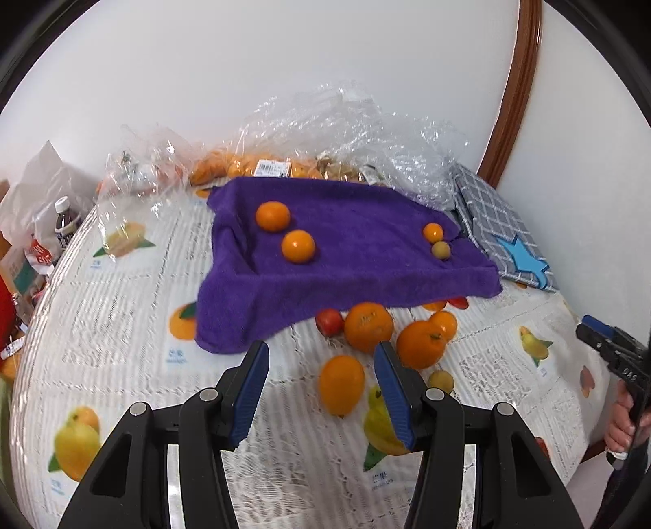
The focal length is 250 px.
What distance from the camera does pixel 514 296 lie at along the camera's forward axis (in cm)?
31.0

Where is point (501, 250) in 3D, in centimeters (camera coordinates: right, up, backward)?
(32.7, 5.8, -36.9)

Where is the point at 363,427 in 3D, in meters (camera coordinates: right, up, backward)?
(0.030, -0.104, -0.155)

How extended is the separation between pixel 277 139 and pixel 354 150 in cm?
14.3

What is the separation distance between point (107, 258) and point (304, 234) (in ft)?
0.780

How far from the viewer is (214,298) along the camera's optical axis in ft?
0.617

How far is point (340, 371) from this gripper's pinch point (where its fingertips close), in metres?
0.040

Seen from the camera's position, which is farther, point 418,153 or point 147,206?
point 418,153

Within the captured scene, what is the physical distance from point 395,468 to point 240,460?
0.346 feet

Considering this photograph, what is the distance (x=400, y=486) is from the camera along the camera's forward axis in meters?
0.124

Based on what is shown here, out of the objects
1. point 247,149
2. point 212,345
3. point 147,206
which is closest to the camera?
point 212,345

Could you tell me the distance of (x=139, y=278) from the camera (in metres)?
0.206

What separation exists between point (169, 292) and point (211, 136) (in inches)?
14.56

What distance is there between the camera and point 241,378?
0.084 m

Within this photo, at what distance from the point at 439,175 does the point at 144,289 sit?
489mm

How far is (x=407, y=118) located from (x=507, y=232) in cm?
32.0

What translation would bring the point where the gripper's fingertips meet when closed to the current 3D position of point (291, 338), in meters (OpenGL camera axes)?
(-0.025, -0.012, -0.071)

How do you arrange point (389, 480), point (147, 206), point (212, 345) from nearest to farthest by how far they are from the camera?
1. point (389, 480)
2. point (212, 345)
3. point (147, 206)

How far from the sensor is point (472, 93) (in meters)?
0.440

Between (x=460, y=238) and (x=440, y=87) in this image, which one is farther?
(x=440, y=87)

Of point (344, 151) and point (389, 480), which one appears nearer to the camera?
point (389, 480)

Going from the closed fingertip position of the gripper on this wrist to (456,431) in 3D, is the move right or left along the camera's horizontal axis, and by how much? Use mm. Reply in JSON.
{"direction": "right", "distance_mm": 40}

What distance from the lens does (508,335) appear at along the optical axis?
250 millimetres

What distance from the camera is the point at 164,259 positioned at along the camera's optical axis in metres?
0.232

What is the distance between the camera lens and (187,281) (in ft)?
0.719

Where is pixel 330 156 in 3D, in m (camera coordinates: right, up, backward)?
(0.017, 0.236, -0.428)

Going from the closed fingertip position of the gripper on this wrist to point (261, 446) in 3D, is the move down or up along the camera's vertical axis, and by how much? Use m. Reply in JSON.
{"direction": "down", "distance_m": 0.071}
